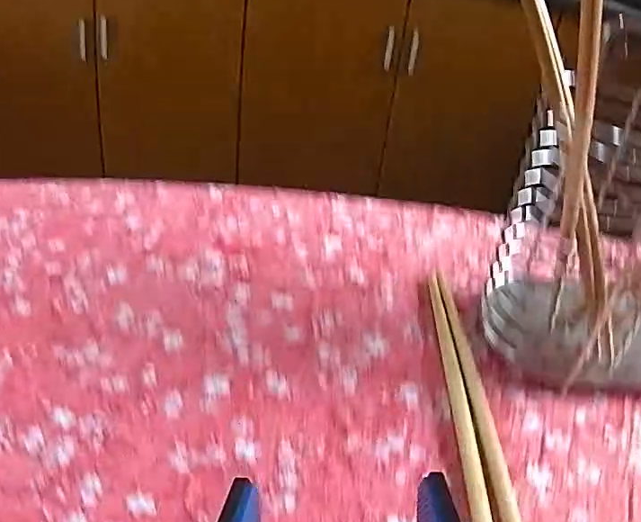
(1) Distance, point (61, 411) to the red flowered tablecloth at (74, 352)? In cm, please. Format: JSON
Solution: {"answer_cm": 4}
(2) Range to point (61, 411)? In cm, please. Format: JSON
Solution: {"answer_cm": 21}
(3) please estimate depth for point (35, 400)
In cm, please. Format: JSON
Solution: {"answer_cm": 21}
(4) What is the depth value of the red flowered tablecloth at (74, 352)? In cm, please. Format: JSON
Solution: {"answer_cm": 24}
